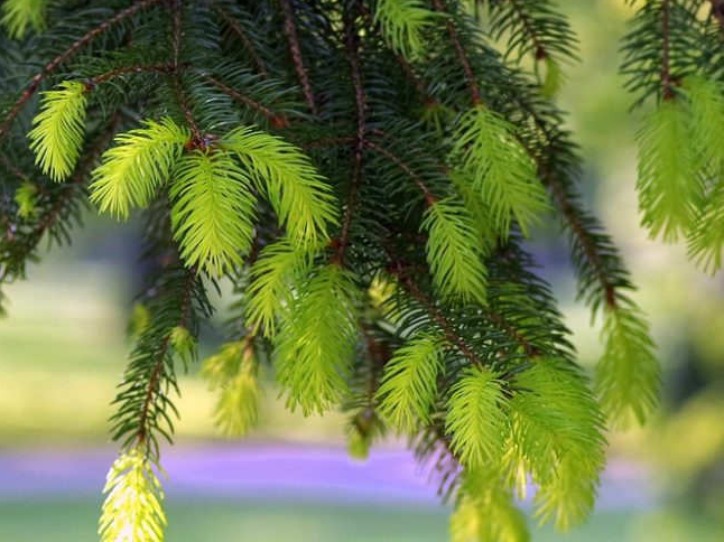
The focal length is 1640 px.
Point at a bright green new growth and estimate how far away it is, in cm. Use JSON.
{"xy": [558, 439], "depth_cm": 58.3}
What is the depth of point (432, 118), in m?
0.675
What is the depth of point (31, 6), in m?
0.670
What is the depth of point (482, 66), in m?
0.664
